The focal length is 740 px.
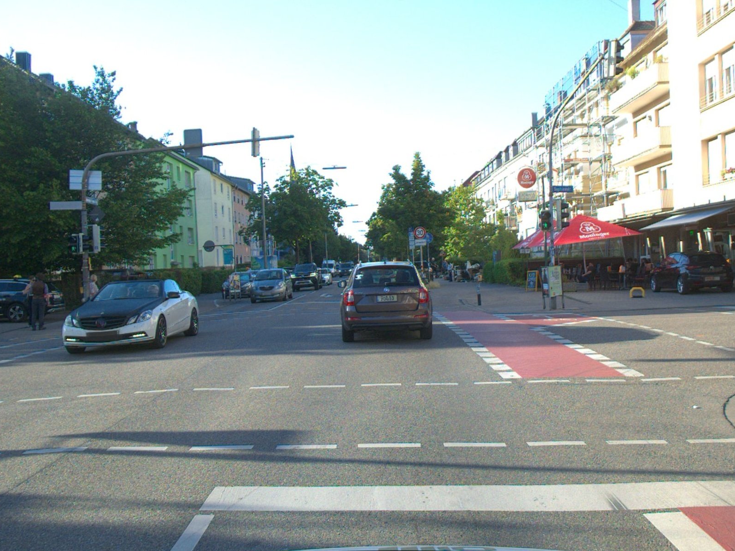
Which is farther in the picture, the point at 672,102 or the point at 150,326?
the point at 672,102

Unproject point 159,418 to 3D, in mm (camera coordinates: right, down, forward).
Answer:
(-2059, 1350, 7451)

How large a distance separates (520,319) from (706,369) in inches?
346

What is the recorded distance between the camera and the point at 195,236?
78059 mm

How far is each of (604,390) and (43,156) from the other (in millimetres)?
27496

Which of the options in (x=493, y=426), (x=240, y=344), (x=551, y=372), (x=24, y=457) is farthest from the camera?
(x=240, y=344)

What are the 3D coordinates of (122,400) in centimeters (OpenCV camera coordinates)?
(-281, 136, 866)

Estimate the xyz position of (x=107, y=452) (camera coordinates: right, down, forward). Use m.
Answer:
(-2.11, 1.37, 6.13)

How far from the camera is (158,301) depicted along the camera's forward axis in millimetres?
15231

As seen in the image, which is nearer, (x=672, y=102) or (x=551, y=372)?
(x=551, y=372)

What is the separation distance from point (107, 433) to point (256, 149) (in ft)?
61.1

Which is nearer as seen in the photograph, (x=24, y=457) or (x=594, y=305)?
(x=24, y=457)

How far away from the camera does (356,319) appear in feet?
42.5

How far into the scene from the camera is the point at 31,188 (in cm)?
3099

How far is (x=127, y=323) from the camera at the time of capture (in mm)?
14383

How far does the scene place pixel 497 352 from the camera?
11.8 meters

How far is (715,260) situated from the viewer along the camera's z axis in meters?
25.3

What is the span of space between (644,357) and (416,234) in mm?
28242

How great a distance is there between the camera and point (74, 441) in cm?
656

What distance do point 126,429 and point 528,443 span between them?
365 cm

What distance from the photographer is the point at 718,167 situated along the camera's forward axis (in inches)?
1068

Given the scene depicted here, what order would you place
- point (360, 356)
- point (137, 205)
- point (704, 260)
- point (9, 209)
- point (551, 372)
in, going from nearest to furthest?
point (551, 372) → point (360, 356) → point (704, 260) → point (9, 209) → point (137, 205)

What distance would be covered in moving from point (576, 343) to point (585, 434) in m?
6.40
